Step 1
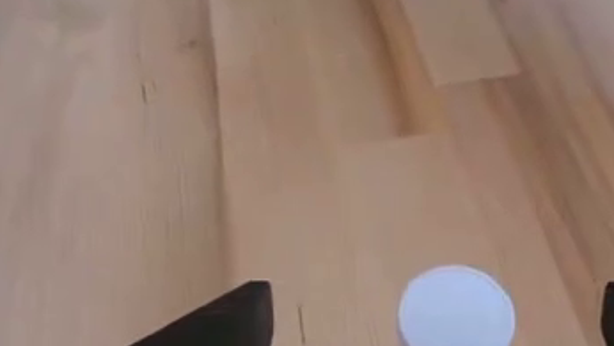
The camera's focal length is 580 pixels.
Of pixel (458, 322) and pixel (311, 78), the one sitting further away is pixel (311, 78).
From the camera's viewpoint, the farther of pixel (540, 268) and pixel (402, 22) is pixel (402, 22).
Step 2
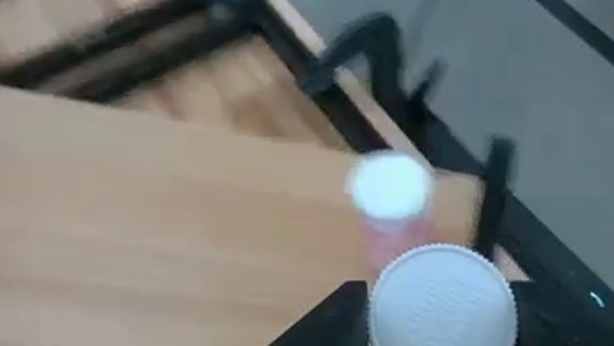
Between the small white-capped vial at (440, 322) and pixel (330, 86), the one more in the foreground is the small white-capped vial at (440, 322).
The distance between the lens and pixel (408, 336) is 9.4 centimeters.
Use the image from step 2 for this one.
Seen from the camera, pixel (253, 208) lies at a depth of 26.7 centimeters.
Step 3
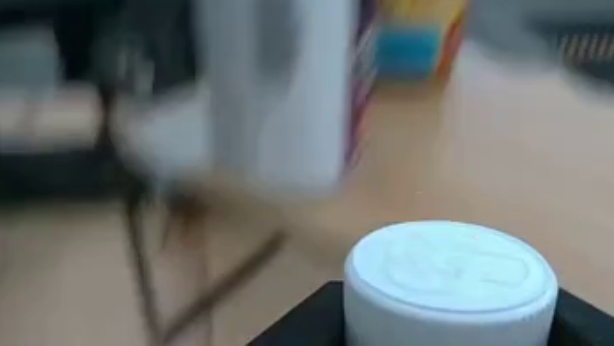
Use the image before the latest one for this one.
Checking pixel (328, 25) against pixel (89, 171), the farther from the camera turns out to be pixel (328, 25).
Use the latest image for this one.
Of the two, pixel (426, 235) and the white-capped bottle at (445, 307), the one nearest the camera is the white-capped bottle at (445, 307).
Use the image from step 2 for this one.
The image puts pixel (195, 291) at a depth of 25.0 centimeters.
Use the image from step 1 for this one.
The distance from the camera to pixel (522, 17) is 27.5 centimeters.
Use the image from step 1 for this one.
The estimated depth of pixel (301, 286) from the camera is 20.0 centimeters.
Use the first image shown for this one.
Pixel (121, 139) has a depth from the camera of 24.9 centimeters.
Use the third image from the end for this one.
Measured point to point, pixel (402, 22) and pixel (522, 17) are 6.0 centimeters apart.
